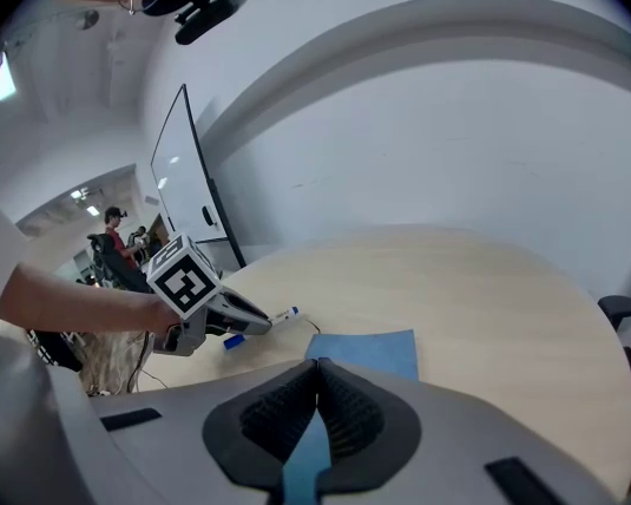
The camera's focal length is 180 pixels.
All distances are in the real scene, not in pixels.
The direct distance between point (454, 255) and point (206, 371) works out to 60.9 cm.
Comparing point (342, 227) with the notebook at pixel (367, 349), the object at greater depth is point (342, 227).
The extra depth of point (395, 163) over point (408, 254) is 17.3 cm.
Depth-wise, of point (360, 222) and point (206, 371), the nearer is point (206, 371).
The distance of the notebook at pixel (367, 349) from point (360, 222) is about 68.2 cm.
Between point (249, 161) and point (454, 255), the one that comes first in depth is point (454, 255).
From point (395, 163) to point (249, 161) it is 89.5 cm.
